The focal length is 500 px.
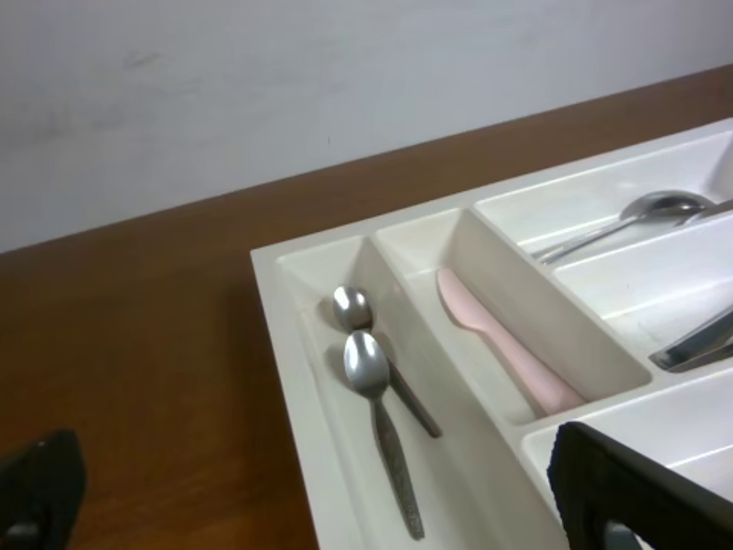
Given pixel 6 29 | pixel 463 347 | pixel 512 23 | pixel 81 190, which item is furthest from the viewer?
pixel 512 23

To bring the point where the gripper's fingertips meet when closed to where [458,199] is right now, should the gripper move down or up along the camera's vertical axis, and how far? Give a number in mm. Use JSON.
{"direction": "up", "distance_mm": 95}

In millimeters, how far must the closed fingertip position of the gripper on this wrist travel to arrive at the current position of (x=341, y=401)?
224

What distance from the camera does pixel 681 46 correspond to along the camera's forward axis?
0.683 metres

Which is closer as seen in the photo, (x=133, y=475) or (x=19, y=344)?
(x=133, y=475)

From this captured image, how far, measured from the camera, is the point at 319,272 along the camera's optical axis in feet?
1.268

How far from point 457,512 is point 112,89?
51.7 cm

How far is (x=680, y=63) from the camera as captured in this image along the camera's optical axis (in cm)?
69.6

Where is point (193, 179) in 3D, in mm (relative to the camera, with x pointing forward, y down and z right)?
(582, -115, -210)

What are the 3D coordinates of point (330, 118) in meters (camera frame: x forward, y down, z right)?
(0.594, -0.188, -0.044)

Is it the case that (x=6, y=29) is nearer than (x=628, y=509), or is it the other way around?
(x=628, y=509)

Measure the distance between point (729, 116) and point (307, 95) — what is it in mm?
470

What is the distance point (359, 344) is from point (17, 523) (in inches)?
10.06

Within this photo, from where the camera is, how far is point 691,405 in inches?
9.72

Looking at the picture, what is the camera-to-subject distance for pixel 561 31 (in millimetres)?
624

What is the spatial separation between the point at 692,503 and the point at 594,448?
19mm

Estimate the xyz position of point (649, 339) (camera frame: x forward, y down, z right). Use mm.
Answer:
(326, 41, 176)

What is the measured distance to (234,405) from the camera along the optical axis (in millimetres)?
323

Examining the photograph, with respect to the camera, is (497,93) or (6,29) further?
(497,93)

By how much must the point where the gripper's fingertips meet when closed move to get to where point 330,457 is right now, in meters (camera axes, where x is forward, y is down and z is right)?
(0.134, 0.050, -0.007)

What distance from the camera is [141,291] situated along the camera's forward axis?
448 millimetres

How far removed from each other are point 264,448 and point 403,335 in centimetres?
11.3

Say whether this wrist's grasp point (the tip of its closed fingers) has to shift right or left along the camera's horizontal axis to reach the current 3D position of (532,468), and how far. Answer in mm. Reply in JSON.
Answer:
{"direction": "right", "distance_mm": 79}

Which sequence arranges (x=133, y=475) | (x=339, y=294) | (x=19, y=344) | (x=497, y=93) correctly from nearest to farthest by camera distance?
(x=133, y=475) → (x=339, y=294) → (x=19, y=344) → (x=497, y=93)

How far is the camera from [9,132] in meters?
0.496

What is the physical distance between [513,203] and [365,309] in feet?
0.497

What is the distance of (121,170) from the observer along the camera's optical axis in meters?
0.550
